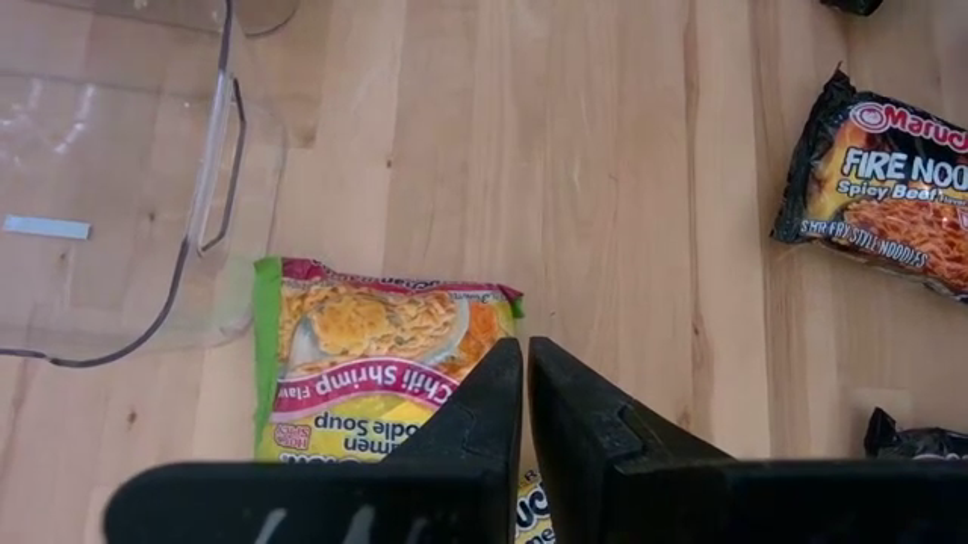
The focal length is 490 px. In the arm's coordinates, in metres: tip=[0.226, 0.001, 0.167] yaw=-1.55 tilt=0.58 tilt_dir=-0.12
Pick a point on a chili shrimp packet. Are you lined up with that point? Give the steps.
Chili shrimp packet: pixel (371, 342)
Where the gripper would land: (479, 375)
Offset right in the picture ≈ -0.057 m
Offset up in the picture ≈ 0.015 m
Picture right, in the arm's axes = (cos(yaw), sin(yaw)) = (cos(-1.55), sin(-1.55)) = (0.021, -1.000)
Picture up, in the arm's axes = (-sin(yaw), cos(yaw)) = (1.000, 0.021)
Move = offset right × picture right + offset up × picture up = -0.057 × (0.021, -1.000) + 0.015 × (1.000, 0.021) = (0.014, 0.057) m
Target = tip + move = (0.226, 0.001) + (0.014, 0.057) = (0.240, 0.058) m
Length of the move = √(0.014² + 0.057²) = 0.059 m
Lined up (within 0.02 m)? 0.059 ≥ 0.02, so no
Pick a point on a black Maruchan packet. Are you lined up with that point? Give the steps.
Black Maruchan packet: pixel (874, 195)
Where the gripper would land: (479, 375)
Offset right in the picture ≈ 0.230 m
Offset up in the picture ≈ 0.102 m
Picture right, in the arm's axes = (cos(yaw), sin(yaw)) = (cos(-1.55), sin(-1.55)) = (0.021, -1.000)
Picture up, in the arm's axes = (-sin(yaw), cos(yaw)) = (1.000, 0.021)
Move = offset right × picture right + offset up × picture up = 0.230 × (0.021, -1.000) + 0.102 × (1.000, 0.021) = (0.107, -0.228) m
Target = tip + move = (0.226, 0.001) + (0.107, -0.228) = (0.333, -0.227) m
Length of the move = √(0.107² + (-0.228)²) = 0.252 m
Lined up (within 0.02 m)? 0.252 ≥ 0.02, so no
